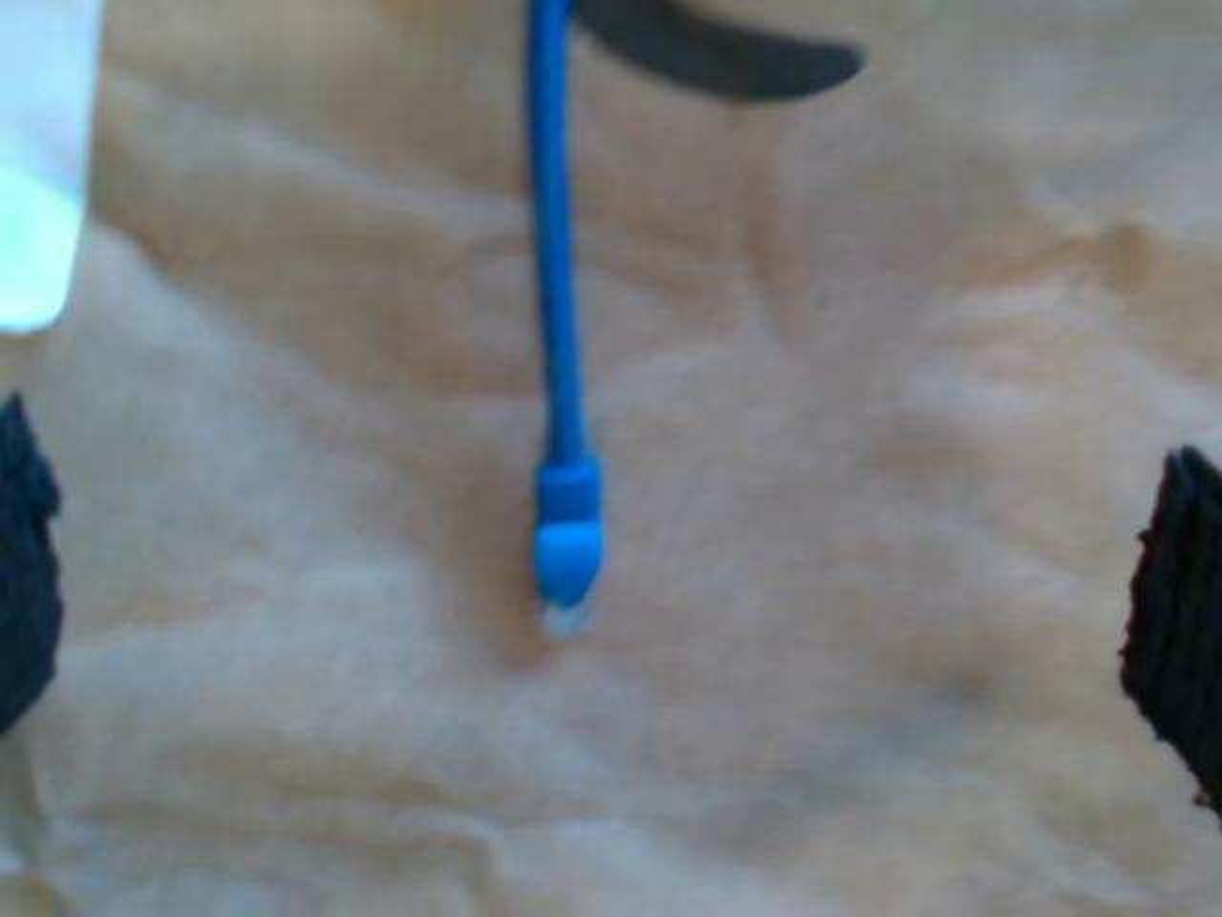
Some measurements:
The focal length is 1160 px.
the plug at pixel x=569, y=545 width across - 1.4 centimeters
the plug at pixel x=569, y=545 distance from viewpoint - 24.0 centimeters
